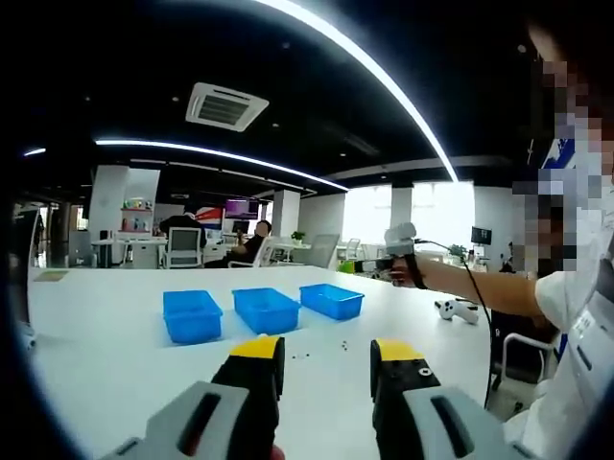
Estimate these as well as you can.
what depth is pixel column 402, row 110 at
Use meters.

2.094

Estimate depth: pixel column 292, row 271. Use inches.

46.3

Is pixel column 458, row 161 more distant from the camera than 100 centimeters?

Yes

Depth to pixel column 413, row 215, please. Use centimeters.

407.2

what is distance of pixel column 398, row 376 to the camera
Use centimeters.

6.5

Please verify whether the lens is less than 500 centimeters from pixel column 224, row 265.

Yes

